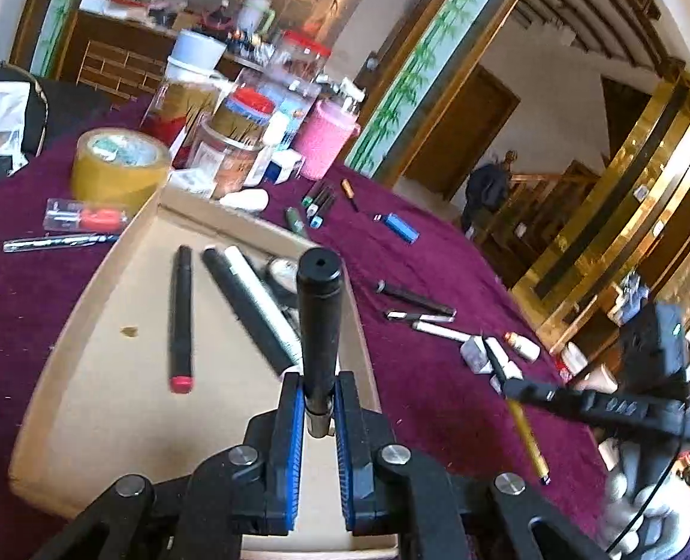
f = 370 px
In this image, the depth of the spot at (126, 484) is roughly 5.6 centimeters.
The spot at (119, 475) and the spot at (226, 210) are 26.2 centimeters apart.
Measured from the camera, the spot at (226, 210) is 34.6 centimeters away.
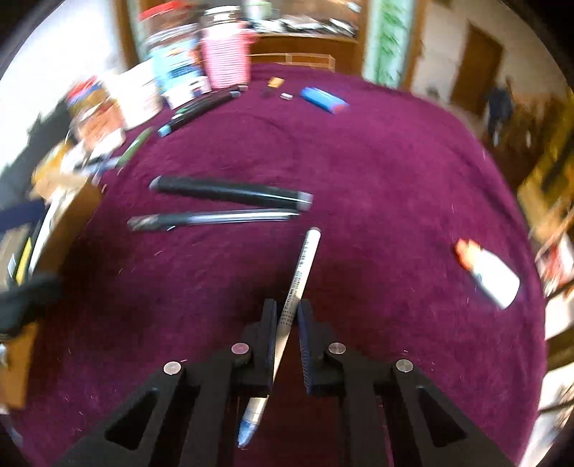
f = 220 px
In this image, the depth of the spot at (438, 254) is roughly 14.8 centimeters.
The spot at (123, 287) and the spot at (117, 140) are 25.8 centimeters apart.
Measured from the camera, the spot at (341, 103) is 26.4 centimeters away.
